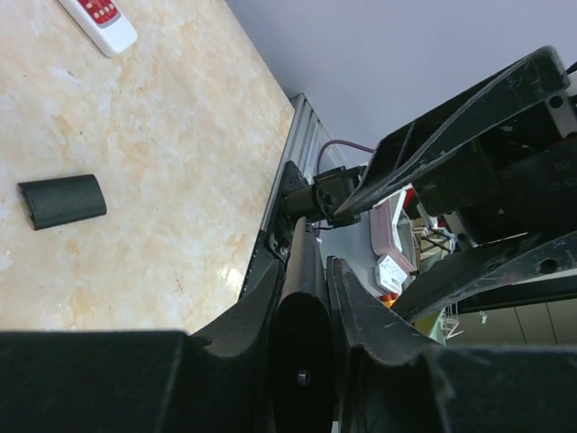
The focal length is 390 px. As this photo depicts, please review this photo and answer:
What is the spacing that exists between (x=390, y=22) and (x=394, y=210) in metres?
0.47

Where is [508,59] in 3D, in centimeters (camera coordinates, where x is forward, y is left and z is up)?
(71.6, -42.0, 30.1)

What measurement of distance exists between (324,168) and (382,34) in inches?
11.35

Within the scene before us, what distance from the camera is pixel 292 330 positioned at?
9.0 cm

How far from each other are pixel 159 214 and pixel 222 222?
10.2 cm

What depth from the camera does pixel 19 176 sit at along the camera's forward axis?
322 millimetres

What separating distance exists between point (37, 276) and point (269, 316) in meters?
0.29

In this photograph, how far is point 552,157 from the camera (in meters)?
0.19

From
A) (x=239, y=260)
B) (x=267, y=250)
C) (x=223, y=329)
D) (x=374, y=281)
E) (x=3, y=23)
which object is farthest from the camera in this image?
(x=374, y=281)

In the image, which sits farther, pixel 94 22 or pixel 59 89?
pixel 94 22

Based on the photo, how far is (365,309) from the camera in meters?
0.09

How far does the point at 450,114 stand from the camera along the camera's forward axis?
20.7cm

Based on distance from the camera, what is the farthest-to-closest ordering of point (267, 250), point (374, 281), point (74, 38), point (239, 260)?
point (374, 281) → point (267, 250) → point (239, 260) → point (74, 38)

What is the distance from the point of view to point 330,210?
1.948 feet

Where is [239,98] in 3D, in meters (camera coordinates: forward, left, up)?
(0.632, 0.078, 0.189)

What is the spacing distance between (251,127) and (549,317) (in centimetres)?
434.7

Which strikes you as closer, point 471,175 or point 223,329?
point 223,329

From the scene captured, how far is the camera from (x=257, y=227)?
1.921 feet

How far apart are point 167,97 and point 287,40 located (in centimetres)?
36.9

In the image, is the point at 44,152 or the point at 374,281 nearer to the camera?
the point at 44,152

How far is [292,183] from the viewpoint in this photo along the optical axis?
692mm

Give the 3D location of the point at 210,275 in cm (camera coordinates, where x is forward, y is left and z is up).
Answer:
(47.8, 9.4, -7.2)

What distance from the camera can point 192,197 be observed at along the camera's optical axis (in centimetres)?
48.5
